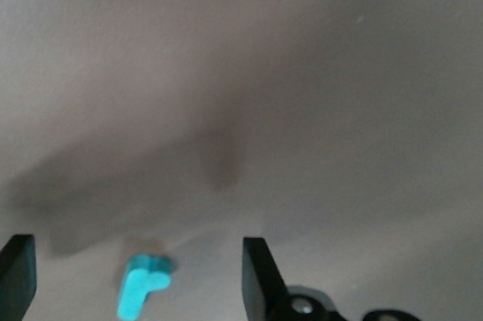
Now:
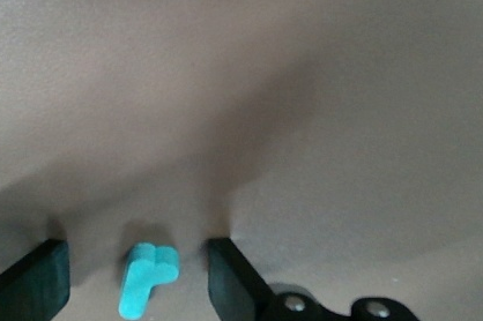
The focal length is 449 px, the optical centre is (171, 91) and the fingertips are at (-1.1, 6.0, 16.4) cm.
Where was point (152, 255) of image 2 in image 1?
[146, 264]
